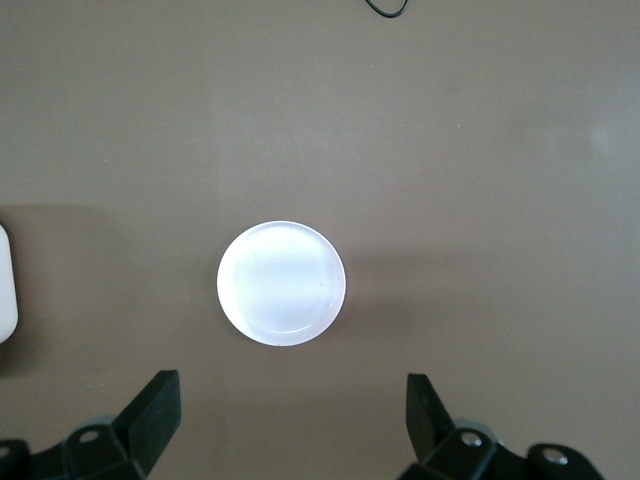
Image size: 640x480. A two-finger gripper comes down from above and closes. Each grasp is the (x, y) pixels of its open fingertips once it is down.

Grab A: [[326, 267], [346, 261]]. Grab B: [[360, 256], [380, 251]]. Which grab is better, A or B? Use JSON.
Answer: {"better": "A", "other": "misses"}

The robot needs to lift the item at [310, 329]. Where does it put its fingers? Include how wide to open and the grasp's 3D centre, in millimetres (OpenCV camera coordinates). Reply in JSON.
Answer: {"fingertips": [[322, 297], [347, 306]], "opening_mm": 39, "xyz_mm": [19, 89, 579]}

